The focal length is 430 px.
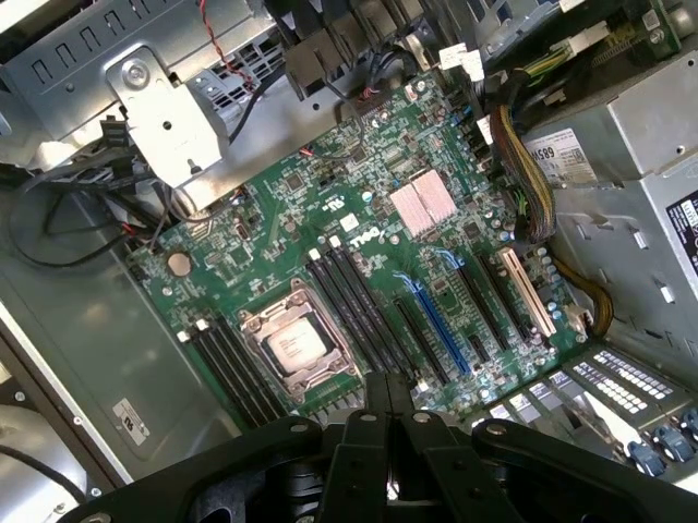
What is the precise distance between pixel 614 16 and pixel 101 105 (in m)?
0.33

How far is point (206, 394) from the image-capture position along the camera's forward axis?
0.39 meters

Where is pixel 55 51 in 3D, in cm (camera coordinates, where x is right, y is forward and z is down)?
(-18.8, 27.2, -13.8)

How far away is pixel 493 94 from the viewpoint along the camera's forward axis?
12.27 inches

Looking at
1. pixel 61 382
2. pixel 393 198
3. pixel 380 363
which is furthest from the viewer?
pixel 380 363

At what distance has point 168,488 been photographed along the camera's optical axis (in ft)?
0.26

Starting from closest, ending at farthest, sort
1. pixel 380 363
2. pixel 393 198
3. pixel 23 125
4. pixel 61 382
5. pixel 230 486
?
pixel 230 486
pixel 61 382
pixel 23 125
pixel 393 198
pixel 380 363

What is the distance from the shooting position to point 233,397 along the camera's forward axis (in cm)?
39.1

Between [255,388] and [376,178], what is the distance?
0.710ft

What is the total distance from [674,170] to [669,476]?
7.75 inches

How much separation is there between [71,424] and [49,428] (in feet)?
0.73

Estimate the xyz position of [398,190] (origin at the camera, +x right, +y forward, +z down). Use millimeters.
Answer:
(42, 364, -65)

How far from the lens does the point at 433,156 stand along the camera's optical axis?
0.36 m

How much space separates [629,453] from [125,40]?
17.10 inches

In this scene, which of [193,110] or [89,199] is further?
[89,199]

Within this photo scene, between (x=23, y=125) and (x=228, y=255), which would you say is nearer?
(x=23, y=125)

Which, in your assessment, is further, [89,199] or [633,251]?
[89,199]

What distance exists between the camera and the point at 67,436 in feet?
0.77

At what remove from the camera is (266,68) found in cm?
32.5

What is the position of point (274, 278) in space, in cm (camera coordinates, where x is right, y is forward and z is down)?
(-6.5, 37.6, 1.1)

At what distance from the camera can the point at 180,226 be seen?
370mm

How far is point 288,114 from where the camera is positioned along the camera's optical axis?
1.209 feet

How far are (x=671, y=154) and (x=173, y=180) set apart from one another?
29.1 cm
